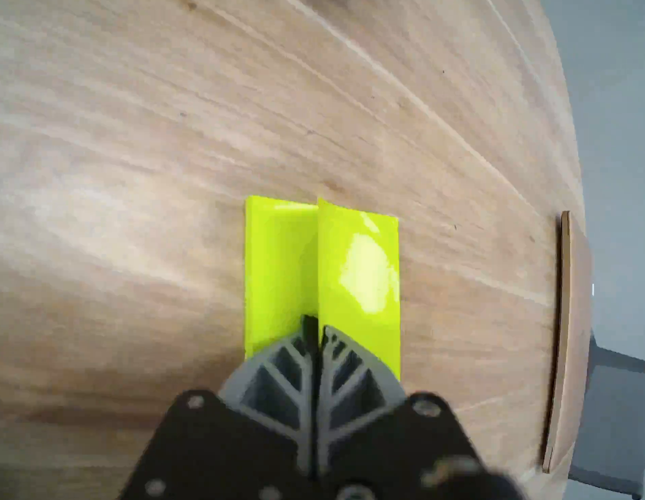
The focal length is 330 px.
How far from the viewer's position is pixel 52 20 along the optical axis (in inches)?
2.71

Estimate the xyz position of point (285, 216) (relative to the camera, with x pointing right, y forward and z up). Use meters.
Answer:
(-0.013, 0.114, 0.012)

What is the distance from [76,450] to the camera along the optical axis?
0.070 m

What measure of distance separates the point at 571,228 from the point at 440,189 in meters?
0.288

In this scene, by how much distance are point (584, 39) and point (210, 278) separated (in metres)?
2.901

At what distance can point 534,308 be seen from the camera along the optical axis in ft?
0.970

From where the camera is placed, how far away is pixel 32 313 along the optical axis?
67 mm

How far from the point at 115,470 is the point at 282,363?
54 millimetres

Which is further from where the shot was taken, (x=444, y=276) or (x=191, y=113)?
(x=444, y=276)

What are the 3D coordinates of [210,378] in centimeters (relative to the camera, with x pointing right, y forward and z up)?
(-3.3, 9.6, -3.9)

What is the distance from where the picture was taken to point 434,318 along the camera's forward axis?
6.99 inches

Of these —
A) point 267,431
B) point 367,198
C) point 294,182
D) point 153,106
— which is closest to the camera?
point 267,431

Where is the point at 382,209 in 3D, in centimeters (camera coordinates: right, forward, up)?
(2.8, 15.3, 1.9)

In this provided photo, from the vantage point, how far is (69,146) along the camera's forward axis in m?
0.074

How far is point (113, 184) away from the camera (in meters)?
0.081

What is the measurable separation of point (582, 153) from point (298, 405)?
2.629 metres

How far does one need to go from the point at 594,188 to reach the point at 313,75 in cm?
250.7

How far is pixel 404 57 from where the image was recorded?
0.175 metres

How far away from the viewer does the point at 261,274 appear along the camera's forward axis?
0.107 meters

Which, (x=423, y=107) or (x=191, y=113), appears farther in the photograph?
(x=423, y=107)

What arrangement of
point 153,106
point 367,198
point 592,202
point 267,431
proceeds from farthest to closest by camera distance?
point 592,202
point 367,198
point 153,106
point 267,431

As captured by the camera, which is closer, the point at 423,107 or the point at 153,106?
the point at 153,106

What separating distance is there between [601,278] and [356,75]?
2420 millimetres
